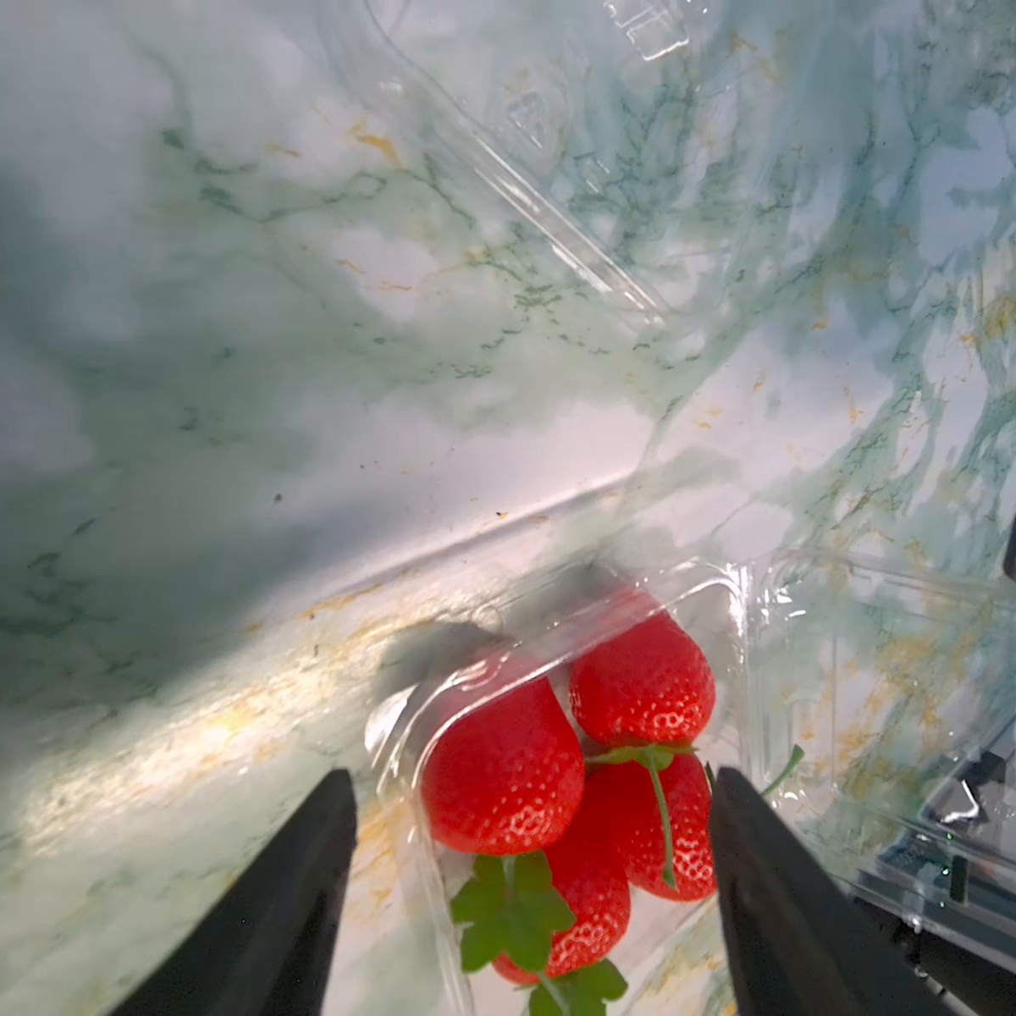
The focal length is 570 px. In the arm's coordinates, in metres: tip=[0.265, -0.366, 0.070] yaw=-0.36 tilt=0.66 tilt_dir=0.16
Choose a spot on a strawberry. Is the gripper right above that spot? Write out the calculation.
Strawberry: at (504, 774)
Spot straight below the gripper: (397, 667)
Error right in the picture ≈ 0.017 m
Error up in the picture ≈ -0.020 m
Picture right, in the arm's axes = (cos(yaw), sin(yaw)) = (cos(-0.36), sin(-0.36)) = (0.936, -0.352)
Picture up, in the arm's axes = (-sin(yaw), cos(yaw)) = (0.352, 0.936)
Move = error right * picture right + error up * picture up = 0.017 * (0.936, -0.352) + (-0.020) * (0.352, 0.936) = (0.009, -0.025) m
New position = tip + move = (0.265, -0.366) + (0.009, -0.025) = (0.274, -0.391) m
Length of the move = sqrt(0.009^2 + (-0.025)^2) = 0.027 m
Lined up (within 0.02 m)? 0.027 >= 0.02, so no
